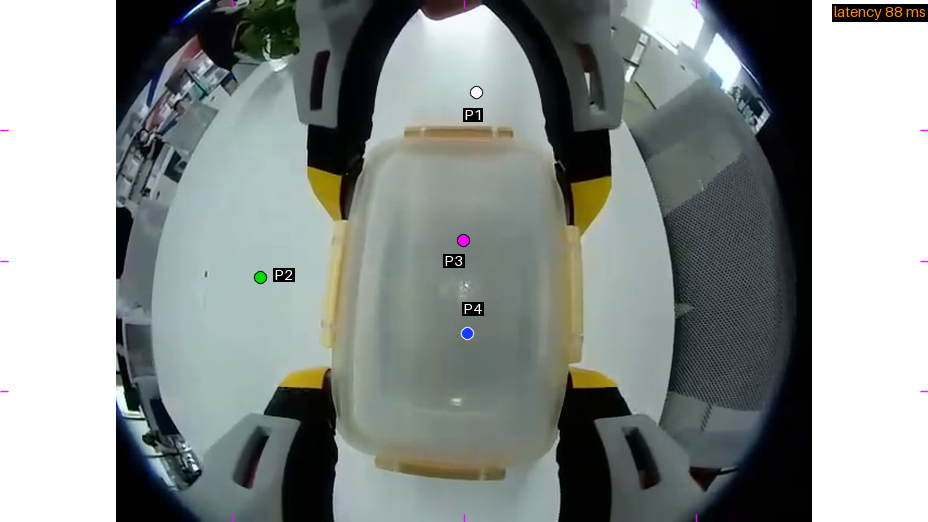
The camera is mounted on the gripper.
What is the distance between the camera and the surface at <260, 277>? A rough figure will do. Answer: Roughly 0.18 m from the viewpoint.
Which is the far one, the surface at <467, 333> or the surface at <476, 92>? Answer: The surface at <476, 92> is farther.
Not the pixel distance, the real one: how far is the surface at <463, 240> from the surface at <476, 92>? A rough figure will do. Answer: Approximately 0.20 m.
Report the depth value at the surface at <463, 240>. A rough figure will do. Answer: 0.16 m, roughly.
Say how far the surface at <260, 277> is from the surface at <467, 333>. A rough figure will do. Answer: About 0.22 m, straight-line.
